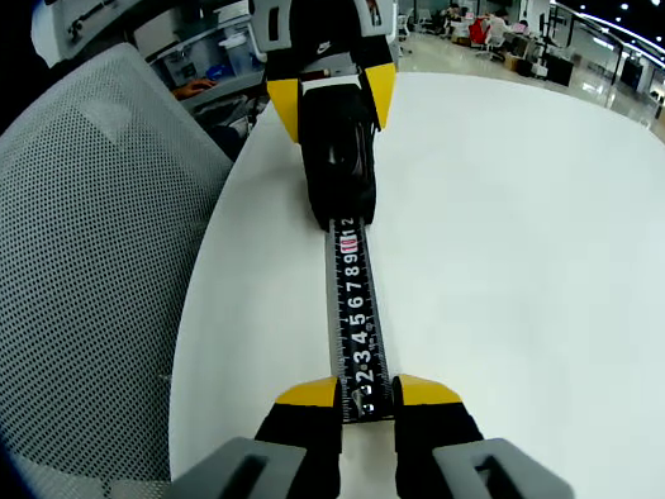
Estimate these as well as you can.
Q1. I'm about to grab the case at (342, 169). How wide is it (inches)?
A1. Probably around 1.8in.

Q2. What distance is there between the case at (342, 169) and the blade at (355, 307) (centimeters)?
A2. approx 8.0cm

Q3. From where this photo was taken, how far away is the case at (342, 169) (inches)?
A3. Somewhere near 6.1in.

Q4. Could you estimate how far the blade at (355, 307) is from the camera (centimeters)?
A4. The camera is 13.8cm from the blade at (355, 307).

